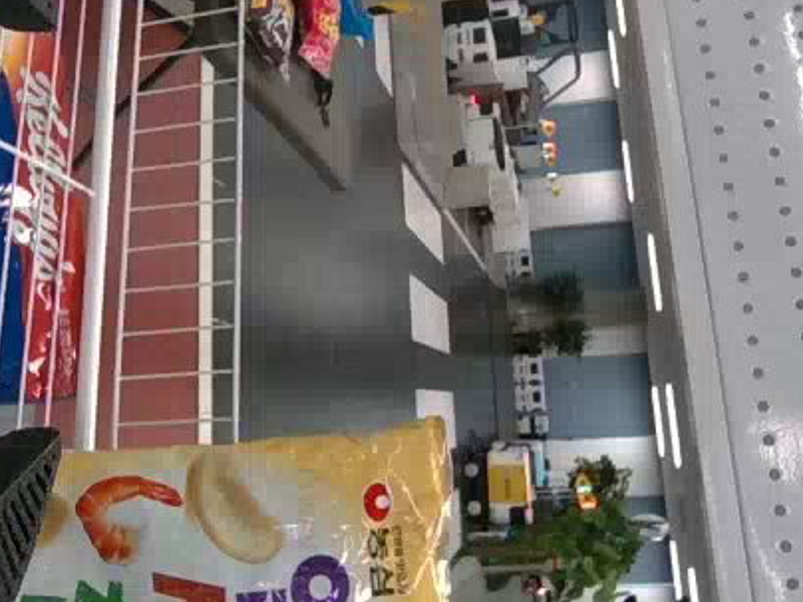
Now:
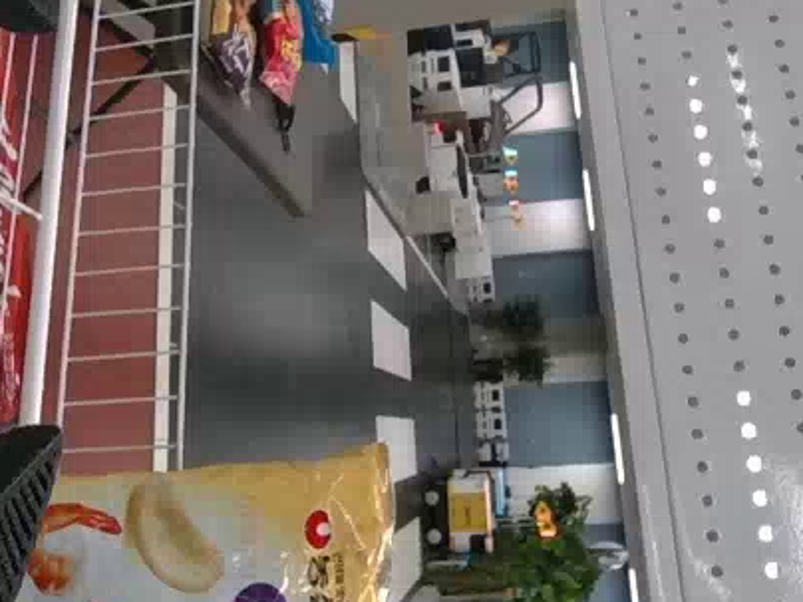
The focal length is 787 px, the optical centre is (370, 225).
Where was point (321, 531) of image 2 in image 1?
[379, 503]
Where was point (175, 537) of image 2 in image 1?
[236, 509]
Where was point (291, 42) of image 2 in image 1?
[328, 15]
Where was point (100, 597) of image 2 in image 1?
[163, 567]
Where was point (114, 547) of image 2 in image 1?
[175, 518]
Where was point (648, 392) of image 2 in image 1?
[712, 364]
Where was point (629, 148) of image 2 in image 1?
[689, 114]
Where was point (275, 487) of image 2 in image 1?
[333, 460]
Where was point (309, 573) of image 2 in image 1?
[368, 545]
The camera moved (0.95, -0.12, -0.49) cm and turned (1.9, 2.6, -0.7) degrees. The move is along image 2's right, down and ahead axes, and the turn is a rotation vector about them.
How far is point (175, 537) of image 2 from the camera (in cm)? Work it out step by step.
Match in image 1: (236, 509)
Lens distortion: small
Without the rotation = (236, 509) rotated by (-1.9, -2.6, 0.7) degrees = (193, 540)
Parallax in x = 193 - 175 = 18 px
Pixels from centre = 193 - 370 = -177 px
Depth = (focal length × move right - pixels from centre × move ahead) / parallax = (787 × 0.95 - (-177) × (-0.49)) / 18 = (747.65 - 86.73) / 18 = 660.92 / 18 = 36.7 cm
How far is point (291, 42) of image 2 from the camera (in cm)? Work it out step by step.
Match in image 1: (328, 15)
Lens distortion: small
Without the rotation = (328, 15) rotated by (-1.9, -2.6, 0.7) degrees = (295, 41)
Parallax in x = 295 - 291 = 4 px, too small to triangulate
Estimated depth ≈ 158.8 cm
